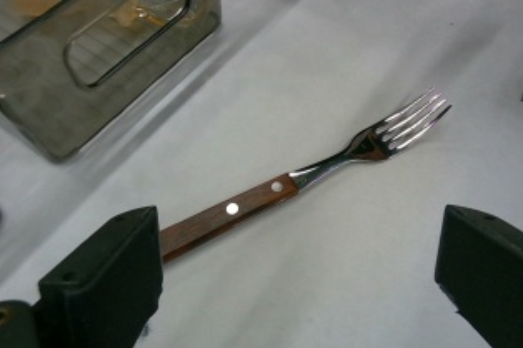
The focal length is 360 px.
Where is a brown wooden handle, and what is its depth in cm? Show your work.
Pixel: (209, 223)
Edges: (219, 203), (231, 227)
Size in the image = sqrt((231 - 219)^2 + (227 - 203)^2) = 27 px
Real size ≈ 1.4 cm
Depth = focal length * real size / size in the image = 360 * 1.4 / 27 = 18.7 cm
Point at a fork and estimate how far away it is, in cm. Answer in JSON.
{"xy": [380, 142], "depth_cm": 21.8}
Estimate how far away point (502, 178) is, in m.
0.217
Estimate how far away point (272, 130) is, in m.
0.221
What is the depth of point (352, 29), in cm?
26.3
